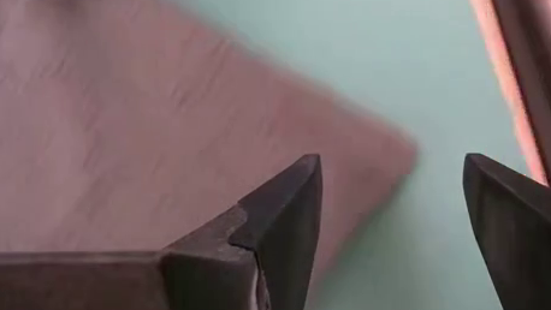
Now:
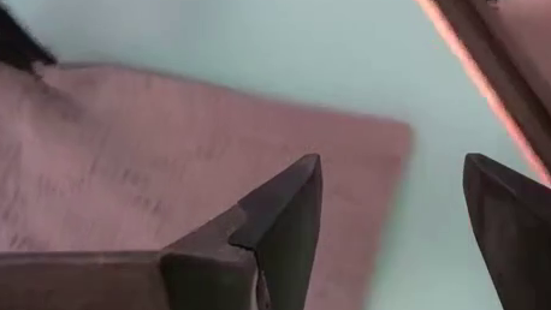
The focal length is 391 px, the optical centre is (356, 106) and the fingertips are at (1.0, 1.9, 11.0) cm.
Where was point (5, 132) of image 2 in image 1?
out of view
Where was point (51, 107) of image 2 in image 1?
[51, 0]
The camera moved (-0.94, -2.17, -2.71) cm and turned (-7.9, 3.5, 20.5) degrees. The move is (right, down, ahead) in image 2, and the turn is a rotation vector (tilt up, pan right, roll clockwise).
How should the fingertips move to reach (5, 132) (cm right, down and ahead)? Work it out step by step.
In image 1: out of view, so can't triangulate
Depth by eye ≈ 20.5 cm
Right of the camera ≈ -18.7 cm
Down from the camera ≈ 1.4 cm
From the fingertips = (right, down, depth) - fingertips = (-18.7, 1.4, 20.5) - (1.0, 1.9, 11.0) = (-19.7, -0.5, 9.5) cm
Between the fingers? no
